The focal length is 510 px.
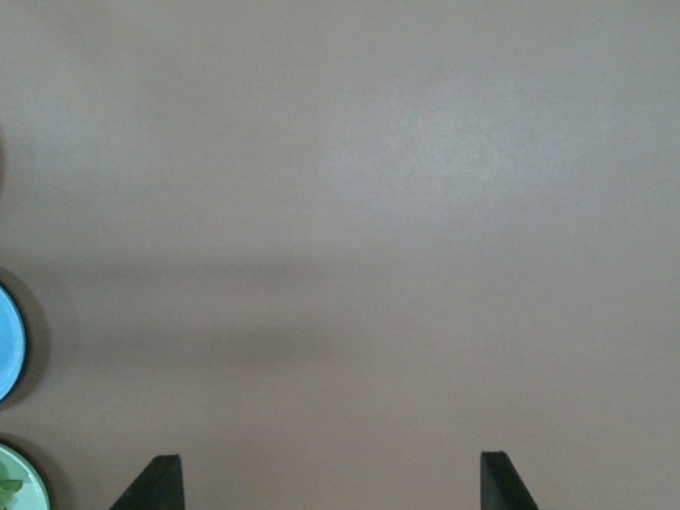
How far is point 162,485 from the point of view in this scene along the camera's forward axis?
13.5cm

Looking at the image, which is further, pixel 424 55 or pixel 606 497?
pixel 606 497

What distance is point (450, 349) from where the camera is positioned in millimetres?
607

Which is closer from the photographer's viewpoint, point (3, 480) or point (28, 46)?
point (28, 46)

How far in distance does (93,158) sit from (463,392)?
52.0 centimetres

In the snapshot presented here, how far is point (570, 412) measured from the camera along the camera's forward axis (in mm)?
609

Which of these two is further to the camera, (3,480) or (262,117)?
(3,480)

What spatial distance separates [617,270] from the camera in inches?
23.09

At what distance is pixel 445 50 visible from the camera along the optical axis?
568mm

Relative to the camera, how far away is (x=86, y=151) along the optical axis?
1.972 ft

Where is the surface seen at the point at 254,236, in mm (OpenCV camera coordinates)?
(-100, -22, 603)

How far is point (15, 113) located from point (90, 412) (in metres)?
0.365

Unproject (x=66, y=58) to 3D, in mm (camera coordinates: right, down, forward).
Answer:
(-308, -221, 590)

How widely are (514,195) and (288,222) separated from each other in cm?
26.6

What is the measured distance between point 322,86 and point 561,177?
294 mm

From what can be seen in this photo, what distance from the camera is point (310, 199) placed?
0.594 meters

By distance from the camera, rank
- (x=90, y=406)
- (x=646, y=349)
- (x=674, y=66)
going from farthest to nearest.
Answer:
(x=90, y=406) → (x=646, y=349) → (x=674, y=66)

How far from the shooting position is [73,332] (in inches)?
24.65

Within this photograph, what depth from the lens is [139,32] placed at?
0.583 meters

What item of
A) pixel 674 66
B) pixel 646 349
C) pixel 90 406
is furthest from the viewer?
pixel 90 406

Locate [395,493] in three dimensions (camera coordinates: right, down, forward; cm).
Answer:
(7.1, 30.6, 63.1)

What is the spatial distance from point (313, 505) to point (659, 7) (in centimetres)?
72.0

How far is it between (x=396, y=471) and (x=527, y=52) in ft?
1.721
